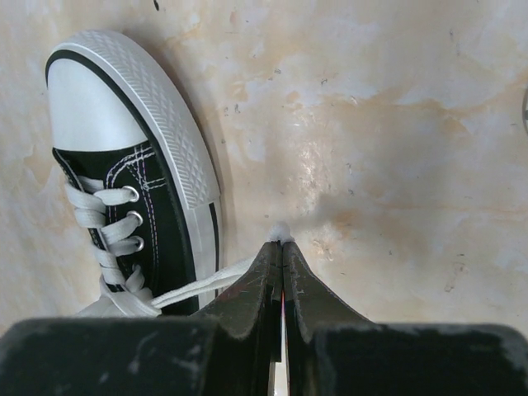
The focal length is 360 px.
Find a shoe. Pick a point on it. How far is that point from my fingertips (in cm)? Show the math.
Where the fingertips would meet: at (281, 249), depth ≈ 14.9 cm
Shoe: at (129, 148), depth ≈ 16.6 cm
Ahead = object depth − fingertip depth = 16.6 − 14.9 = 1.7 cm
Right of the fingertips ≈ -7.1 cm
Down from the fingertips ≈ -4.4 cm
Total distance = √(ahead² + right² + down²) = √(1.7² + (-7.1)² + (-4.4)²) = 8.5 cm
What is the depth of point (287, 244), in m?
0.140
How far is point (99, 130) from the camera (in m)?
0.168
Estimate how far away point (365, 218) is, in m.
0.154
